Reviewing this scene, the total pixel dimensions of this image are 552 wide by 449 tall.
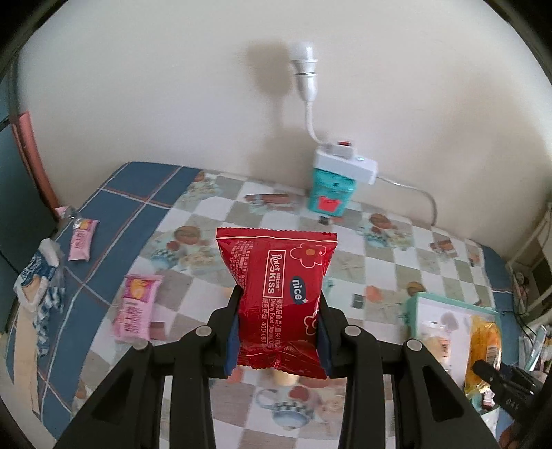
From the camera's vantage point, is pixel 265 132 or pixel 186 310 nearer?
pixel 186 310

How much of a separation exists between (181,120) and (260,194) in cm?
26.0

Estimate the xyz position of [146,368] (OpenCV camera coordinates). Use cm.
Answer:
(-4.4, 4.5, 5.2)

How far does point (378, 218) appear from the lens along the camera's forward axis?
0.432 meters

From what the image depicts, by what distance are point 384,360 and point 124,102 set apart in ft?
2.182

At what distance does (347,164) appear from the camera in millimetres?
339

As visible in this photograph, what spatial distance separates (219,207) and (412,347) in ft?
1.291

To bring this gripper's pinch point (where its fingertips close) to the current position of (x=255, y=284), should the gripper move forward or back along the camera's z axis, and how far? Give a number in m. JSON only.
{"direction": "back", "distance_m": 0.033}

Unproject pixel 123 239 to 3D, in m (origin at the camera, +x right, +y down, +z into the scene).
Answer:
(-0.288, 0.005, 0.328)

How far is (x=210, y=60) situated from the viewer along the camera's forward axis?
28.9 centimetres

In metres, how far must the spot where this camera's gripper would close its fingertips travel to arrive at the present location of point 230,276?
0.195

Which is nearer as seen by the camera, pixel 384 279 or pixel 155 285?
pixel 155 285

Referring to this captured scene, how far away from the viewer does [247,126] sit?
39.1 centimetres

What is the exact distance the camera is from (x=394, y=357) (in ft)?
0.201

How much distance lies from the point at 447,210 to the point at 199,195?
1.961 feet

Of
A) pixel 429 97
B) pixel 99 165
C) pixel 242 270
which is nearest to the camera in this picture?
pixel 242 270

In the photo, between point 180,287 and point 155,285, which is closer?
point 155,285

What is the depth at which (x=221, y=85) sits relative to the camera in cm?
32.9

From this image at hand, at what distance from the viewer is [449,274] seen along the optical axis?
34.8 centimetres

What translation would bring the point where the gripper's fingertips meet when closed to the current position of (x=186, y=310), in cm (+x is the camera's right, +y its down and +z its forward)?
(-12.4, 6.8, 13.7)

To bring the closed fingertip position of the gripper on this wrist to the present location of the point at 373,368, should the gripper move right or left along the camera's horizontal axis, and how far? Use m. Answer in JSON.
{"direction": "right", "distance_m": 0.032}

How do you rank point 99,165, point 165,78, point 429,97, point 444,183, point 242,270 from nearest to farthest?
point 242,270, point 429,97, point 165,78, point 444,183, point 99,165

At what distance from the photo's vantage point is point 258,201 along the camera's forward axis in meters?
0.428

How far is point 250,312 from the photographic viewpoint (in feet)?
0.301

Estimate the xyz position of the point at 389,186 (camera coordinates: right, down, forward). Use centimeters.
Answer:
(25.2, -11.1, 41.0)

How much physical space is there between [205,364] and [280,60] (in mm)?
415

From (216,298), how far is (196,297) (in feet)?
0.100
